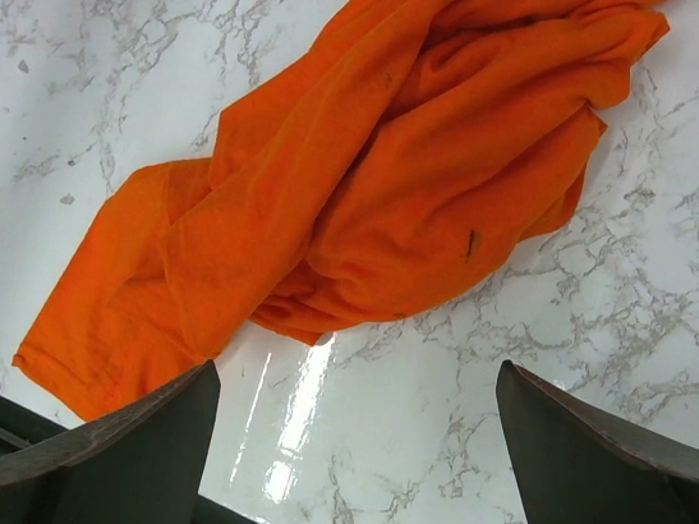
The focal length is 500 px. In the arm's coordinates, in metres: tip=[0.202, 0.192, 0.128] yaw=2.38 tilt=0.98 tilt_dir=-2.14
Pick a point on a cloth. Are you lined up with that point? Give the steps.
Cloth: pixel (368, 184)
Spot straight below the gripper: (418, 367)
Gap right in the picture: about -0.009 m
Gap up in the picture: about 0.077 m
Picture right, in the arm's axes = (cos(yaw), sin(yaw)) = (cos(2.38), sin(2.38)) = (-0.724, 0.690)
Picture up, in the arm's axes = (-sin(yaw), cos(yaw)) = (-0.690, -0.724)
Move = gap right * picture right + gap up * picture up = -0.009 * (-0.724, 0.690) + 0.077 * (-0.690, -0.724) = (-0.047, -0.062) m
Target = tip + move = (0.202, 0.192) + (-0.047, -0.062) = (0.155, 0.130) m
Length of the move = sqrt((-0.047)^2 + (-0.062)^2) = 0.078 m
Lined up (within 0.02 m)? 0.078 >= 0.02, so no
